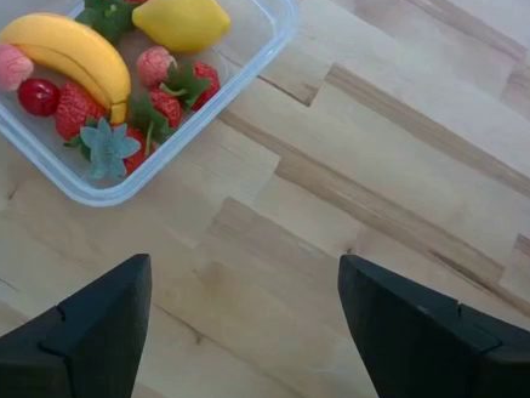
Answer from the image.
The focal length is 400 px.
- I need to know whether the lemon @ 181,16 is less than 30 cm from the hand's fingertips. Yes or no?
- Yes
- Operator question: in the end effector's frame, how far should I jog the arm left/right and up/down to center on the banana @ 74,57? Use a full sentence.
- To center the banana @ 74,57 on the tool axis, the gripper moves 0.100 m left and 0.056 m up.
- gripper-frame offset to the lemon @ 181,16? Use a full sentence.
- In the end effector's own frame, reaching the lemon @ 181,16 takes a move of 0.036 m left, 0.080 m up and 0.181 m forward.
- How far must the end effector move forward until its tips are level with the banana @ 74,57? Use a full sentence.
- The approach-axis offset between the TCP and the banana @ 74,57 is 0.162 m.
